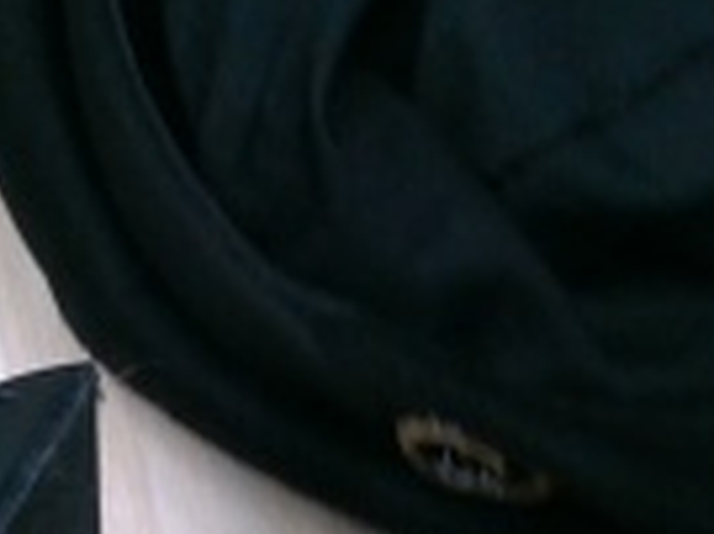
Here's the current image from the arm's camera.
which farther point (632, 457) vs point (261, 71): Point (261, 71)
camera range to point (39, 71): 189 mm
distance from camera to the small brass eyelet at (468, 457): 173 mm
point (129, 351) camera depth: 184 mm
